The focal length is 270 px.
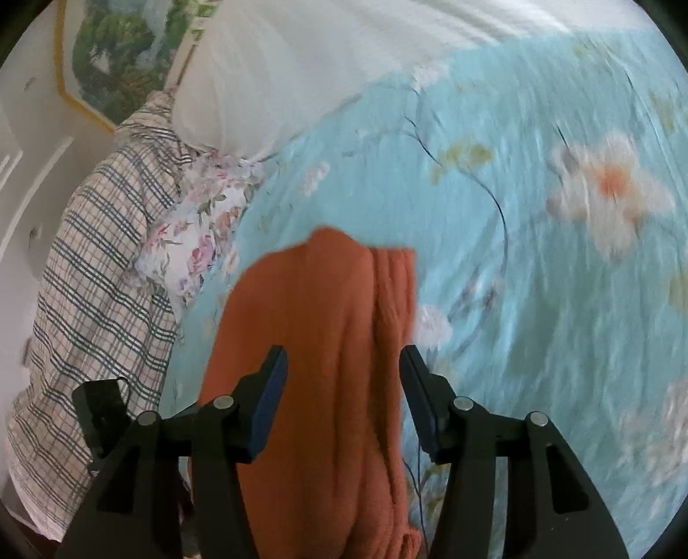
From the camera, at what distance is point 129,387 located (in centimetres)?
43.3

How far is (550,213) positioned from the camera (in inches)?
5.69

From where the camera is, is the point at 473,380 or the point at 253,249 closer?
the point at 473,380

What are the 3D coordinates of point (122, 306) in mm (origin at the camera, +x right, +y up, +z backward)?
(-560, -66, -508)

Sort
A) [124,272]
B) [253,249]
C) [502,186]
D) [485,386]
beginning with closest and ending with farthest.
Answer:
[485,386]
[502,186]
[253,249]
[124,272]

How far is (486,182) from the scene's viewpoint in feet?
0.637

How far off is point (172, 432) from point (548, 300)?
188 millimetres

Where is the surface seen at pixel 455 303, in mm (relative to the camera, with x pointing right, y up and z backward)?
(77, -16, -174)

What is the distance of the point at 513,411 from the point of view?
109mm

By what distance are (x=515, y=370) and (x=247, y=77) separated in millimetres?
590

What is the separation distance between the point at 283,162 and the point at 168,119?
517 mm

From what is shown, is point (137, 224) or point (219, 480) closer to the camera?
point (219, 480)

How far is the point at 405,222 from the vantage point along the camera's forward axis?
23.8cm

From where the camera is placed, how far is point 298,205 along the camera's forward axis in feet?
1.298

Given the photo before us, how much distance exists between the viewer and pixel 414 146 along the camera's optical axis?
265mm

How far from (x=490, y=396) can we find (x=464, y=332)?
4.7 cm

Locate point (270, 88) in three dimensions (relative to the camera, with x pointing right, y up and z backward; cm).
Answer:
(-14.1, 37.0, -41.2)

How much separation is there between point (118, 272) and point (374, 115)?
0.687 m

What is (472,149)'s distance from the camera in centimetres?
21.3

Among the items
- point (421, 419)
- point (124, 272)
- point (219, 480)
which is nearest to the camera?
point (219, 480)

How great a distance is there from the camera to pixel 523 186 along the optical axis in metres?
0.167

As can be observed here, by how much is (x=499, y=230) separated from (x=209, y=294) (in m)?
0.532

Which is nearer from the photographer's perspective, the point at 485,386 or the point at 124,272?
the point at 485,386
